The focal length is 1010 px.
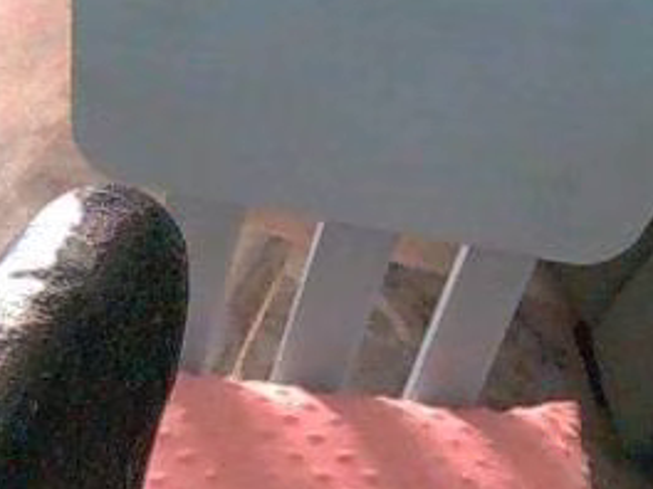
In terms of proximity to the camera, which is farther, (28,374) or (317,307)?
(317,307)

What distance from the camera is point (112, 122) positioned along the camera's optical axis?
0.54 metres

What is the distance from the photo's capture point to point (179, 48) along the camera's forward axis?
514mm

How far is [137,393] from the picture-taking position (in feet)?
0.30

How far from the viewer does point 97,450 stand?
3.21 inches

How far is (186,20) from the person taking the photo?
0.51 m

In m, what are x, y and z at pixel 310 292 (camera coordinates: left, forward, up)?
(0.008, 0.632, -0.029)

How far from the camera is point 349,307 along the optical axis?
2.093 feet

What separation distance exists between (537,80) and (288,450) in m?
0.25

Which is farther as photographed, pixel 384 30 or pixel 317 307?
pixel 317 307

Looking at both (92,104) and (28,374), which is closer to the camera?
(28,374)

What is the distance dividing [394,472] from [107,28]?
0.30m

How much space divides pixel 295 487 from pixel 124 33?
0.856ft

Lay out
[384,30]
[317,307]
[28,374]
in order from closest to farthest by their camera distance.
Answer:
[28,374] → [384,30] → [317,307]

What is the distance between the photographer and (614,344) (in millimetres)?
1082

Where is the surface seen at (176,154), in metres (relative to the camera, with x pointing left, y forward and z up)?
(0.080, 0.553, 0.050)

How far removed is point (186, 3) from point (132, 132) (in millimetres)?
80

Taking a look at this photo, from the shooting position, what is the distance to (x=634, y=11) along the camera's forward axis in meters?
0.53

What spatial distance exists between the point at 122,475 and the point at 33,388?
2.2cm

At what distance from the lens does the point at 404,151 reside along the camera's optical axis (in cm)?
56.4

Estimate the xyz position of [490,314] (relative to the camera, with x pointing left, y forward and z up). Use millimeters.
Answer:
(-109, 652, -46)

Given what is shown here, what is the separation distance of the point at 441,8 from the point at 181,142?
0.16m

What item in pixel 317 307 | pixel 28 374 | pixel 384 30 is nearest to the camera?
pixel 28 374
